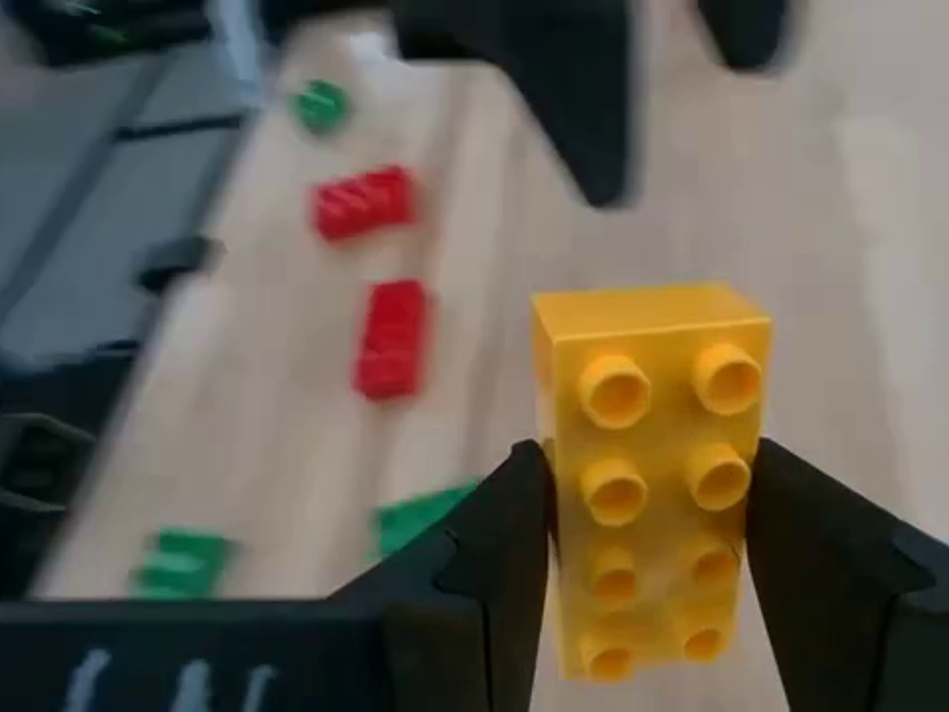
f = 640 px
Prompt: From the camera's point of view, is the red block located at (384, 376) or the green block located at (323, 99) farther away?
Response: The green block is the more distant one.

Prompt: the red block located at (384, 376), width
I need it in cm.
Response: It measures about 3.4 cm.

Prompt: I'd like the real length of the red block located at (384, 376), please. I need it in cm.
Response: My estimate is 6.3 cm.

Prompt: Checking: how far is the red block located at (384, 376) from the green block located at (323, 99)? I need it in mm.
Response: They're about 253 mm apart.

